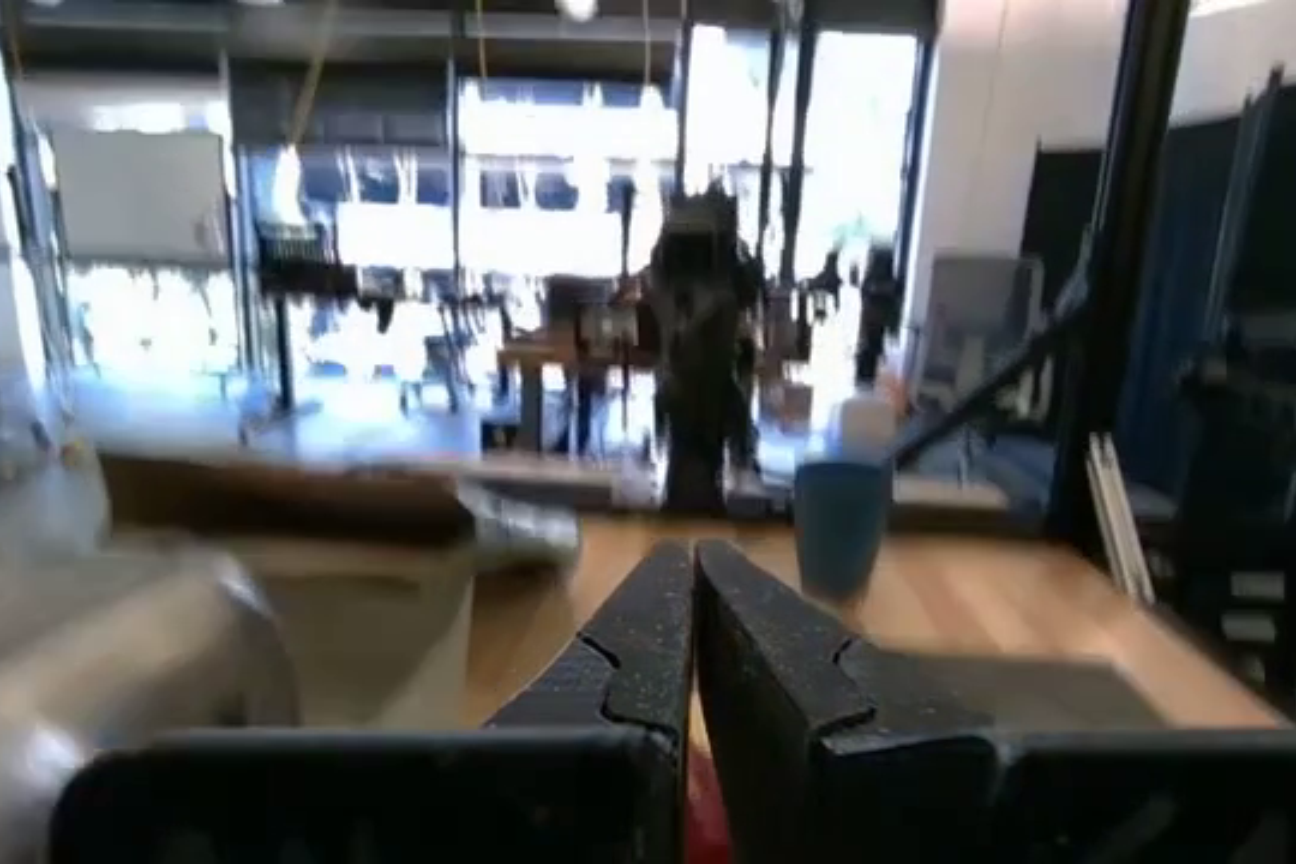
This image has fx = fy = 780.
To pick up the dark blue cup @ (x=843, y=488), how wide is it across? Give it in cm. About 6.8cm.
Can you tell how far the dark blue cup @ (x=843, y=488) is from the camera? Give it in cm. About 58.6cm.
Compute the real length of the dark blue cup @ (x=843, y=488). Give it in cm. About 11.0cm.
